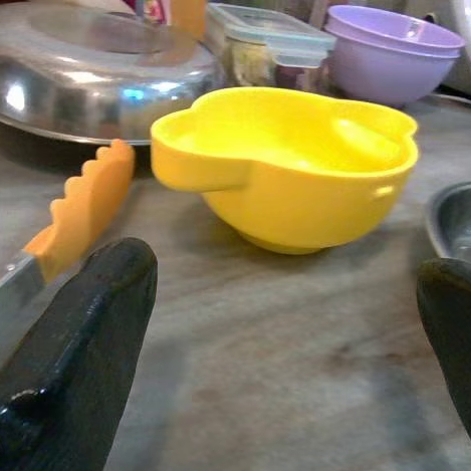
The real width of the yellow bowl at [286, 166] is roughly ten centimetres.
